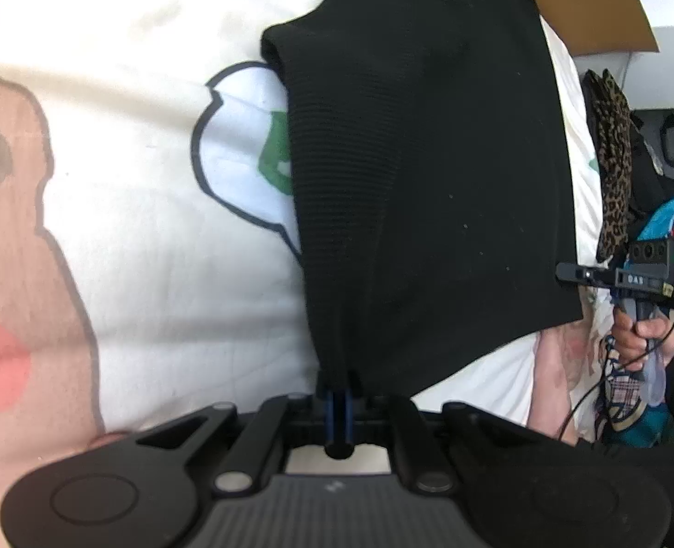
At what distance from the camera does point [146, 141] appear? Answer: 0.104 m.
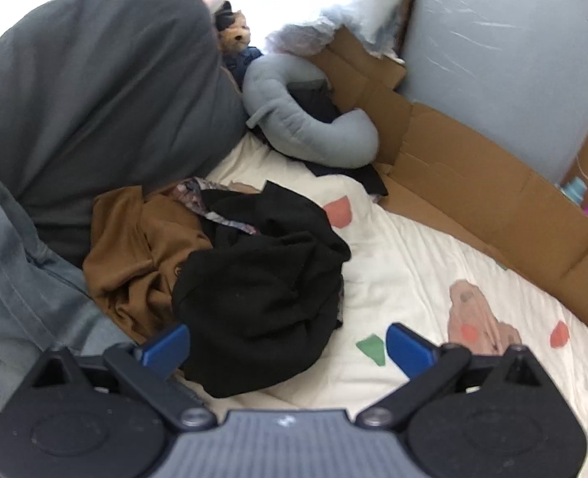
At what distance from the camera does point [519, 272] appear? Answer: 0.589 m.
